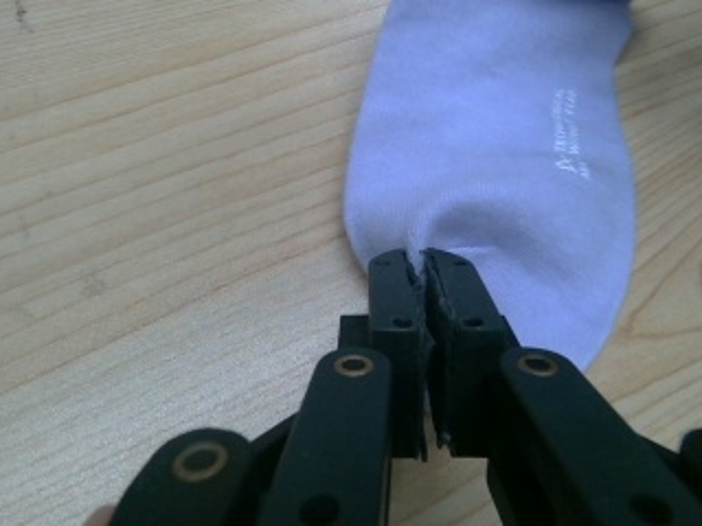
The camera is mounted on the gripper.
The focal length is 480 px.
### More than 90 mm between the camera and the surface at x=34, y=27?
yes

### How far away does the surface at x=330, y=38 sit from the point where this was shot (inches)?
6.1 in

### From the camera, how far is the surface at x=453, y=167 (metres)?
0.118 m

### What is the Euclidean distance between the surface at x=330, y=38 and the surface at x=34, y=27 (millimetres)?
92 mm

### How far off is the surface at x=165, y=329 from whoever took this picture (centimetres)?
11.4 cm

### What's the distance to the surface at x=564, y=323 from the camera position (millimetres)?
99 mm

